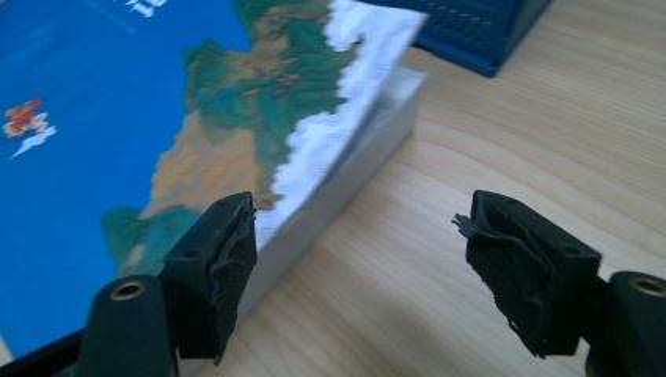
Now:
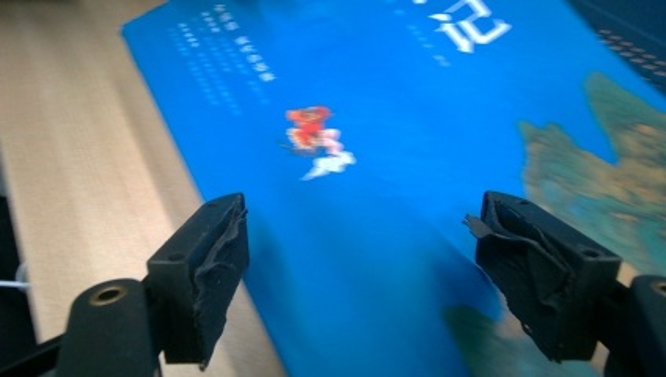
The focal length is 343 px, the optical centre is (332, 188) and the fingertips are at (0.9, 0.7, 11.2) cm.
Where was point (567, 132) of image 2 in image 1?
[215, 41]
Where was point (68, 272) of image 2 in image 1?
out of view
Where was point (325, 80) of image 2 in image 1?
[42, 77]
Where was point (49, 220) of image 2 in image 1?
out of view
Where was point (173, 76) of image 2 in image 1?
out of view
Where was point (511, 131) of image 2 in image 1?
[176, 60]
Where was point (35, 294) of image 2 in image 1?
out of view
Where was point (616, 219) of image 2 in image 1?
[245, 96]
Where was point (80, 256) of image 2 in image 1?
out of view
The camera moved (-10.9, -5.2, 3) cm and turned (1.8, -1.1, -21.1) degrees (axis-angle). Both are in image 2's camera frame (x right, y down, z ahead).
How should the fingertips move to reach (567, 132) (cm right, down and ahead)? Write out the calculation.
In image 1: (215, 41)
Lens distortion: small
Corrected for the turn = (215, 41) rotated by (-1.8, 1.1, 21.1) degrees = (281, 24)
Parallax in x = 281 - 567 = -286 px
Pixels from centre = 281 - 332 = -51 px
Depth = (focal length · move right - pixels from centre · move ahead) / parallax = (343 · (-10.9) - (-51) · 3) / (-286) = (-3738.7 - (-153)) / (-286) = -3585.7 / (-286) = 12.5 cm
Right of the camera = (x - centre x) · depth / focal length = (567 - 332) · 12.5 / 343 = 8.6 cm
Down from the camera = (y - centre y) · depth / focal length = (132 - 188) · 12.5 / 343 = -2.0 cm
From the fingertips = (right, down, depth) - fingertips = (8.6, -2.0, 12.5) - (0.9, 0.7, 11.2) = (7.7, -2.7, 1.3) cm
Between the fingers? no
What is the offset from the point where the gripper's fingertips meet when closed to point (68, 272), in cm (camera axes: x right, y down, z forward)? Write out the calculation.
In image 1: out of view, so can't triangulate
Estimated depth ≈ 12.5 cm
Right of the camera = (x - centre x) · depth / focal length = (68 - 332) · 12.5 / 343 = -9.6 cm
Down from the camera = (y - centre y) · depth / focal length = (272 - 188) · 12.5 / 343 = 3.1 cm
From the fingertips = (right, down, depth) - fingertips = (-9.6, 3.1, 12.5) - (0.9, 0.7, 11.2) = (-10.5, 2.4, 1.3) cm
Between the fingers? no
